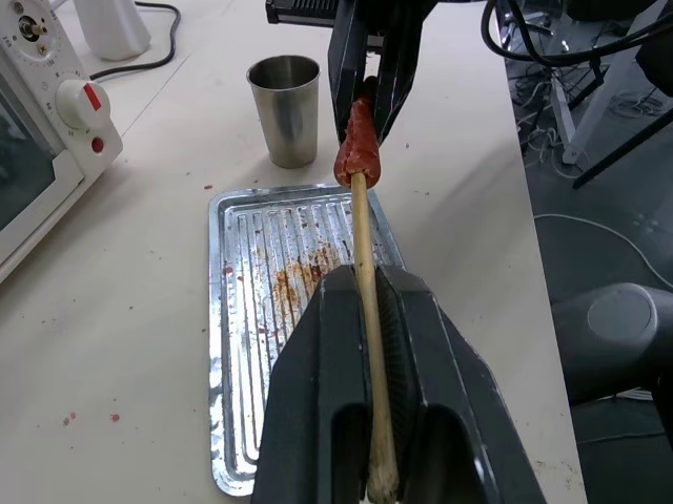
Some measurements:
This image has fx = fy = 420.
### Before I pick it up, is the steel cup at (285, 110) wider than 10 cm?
no

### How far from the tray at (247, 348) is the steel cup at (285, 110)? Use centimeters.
approximately 19.5 cm

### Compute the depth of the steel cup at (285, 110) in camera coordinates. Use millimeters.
approximately 338 mm

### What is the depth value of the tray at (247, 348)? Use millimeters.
approximately 257 mm

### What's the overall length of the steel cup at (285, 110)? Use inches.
approximately 3.8 in

